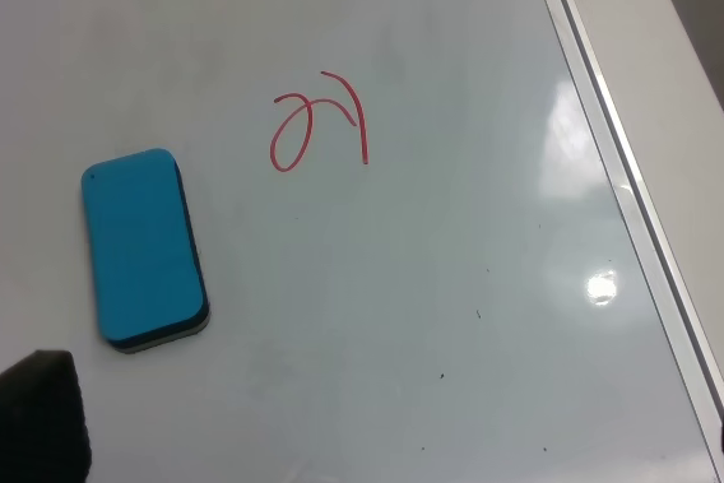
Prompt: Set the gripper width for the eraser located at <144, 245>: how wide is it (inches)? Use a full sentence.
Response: A gripper closing on the eraser located at <144, 245> needs an opening of about 2.1in.

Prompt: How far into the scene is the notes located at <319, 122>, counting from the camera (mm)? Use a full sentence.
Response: From where the picture was taken, the notes located at <319, 122> is about 458mm away.

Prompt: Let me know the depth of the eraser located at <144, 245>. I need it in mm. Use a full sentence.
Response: The eraser located at <144, 245> appears at a camera distance of 398mm.

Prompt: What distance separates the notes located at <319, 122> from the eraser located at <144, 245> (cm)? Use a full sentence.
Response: Measured in 3D, the distance from the notes located at <319, 122> to the eraser located at <144, 245> is 12.6cm.

